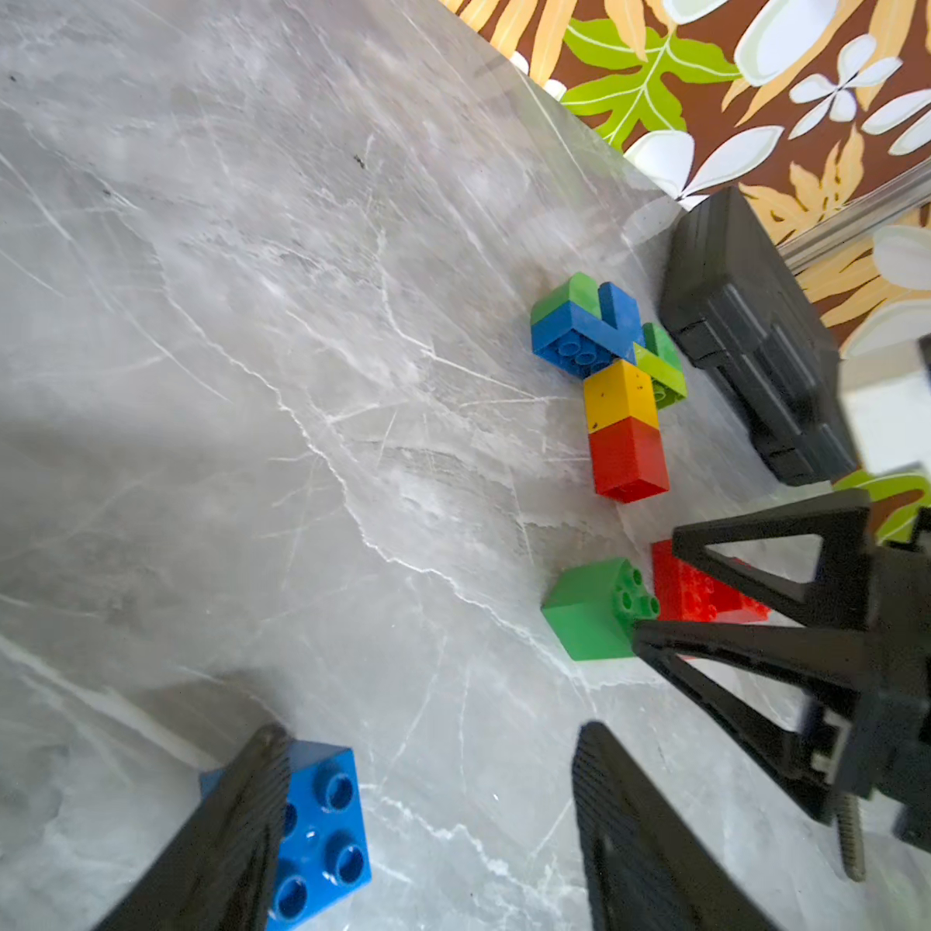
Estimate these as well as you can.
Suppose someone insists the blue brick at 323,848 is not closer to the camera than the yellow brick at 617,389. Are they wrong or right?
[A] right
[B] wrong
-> B
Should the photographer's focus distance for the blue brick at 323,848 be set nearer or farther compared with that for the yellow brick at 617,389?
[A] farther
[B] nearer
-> B
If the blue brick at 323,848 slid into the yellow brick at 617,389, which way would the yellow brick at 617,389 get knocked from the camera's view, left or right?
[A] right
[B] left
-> A
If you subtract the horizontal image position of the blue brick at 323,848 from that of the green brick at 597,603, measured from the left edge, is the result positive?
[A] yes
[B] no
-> A
